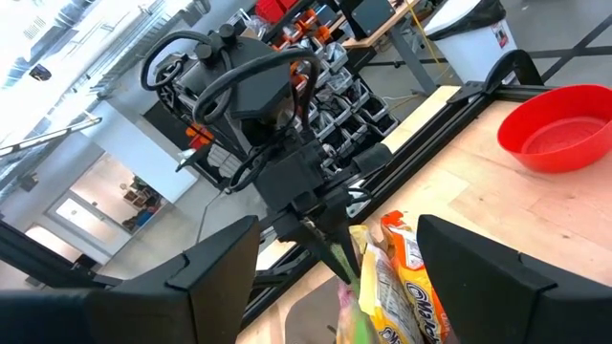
Depth estimate for point (262,25), please. [feet] Just the number.
6.5
camera to point (409,54) distance pls
[feet] Just the number.
7.8
Please tell me the depth of point (52,167) as seen from the camera. [feet] Just the number.
15.1
In terms of distance to the camera, which is greater: point (288,23) or point (64,155)?
point (64,155)
What distance separates point (98,249) from the camera? [feet] Just the number.
16.3
